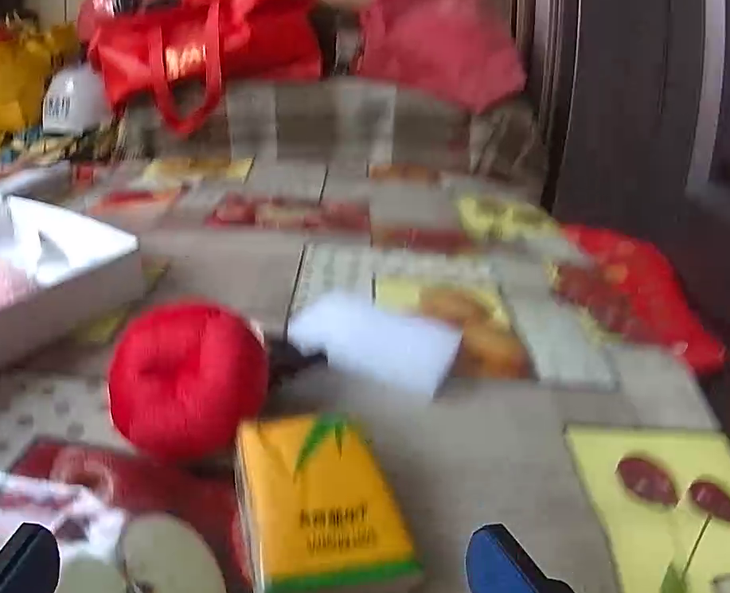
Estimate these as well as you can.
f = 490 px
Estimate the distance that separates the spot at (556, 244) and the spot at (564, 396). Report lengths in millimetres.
258 mm
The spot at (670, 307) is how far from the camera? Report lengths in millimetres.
580 mm
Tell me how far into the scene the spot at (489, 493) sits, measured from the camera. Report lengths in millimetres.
186 mm
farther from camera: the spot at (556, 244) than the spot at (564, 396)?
Yes
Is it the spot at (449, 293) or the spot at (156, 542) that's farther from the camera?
The spot at (449, 293)
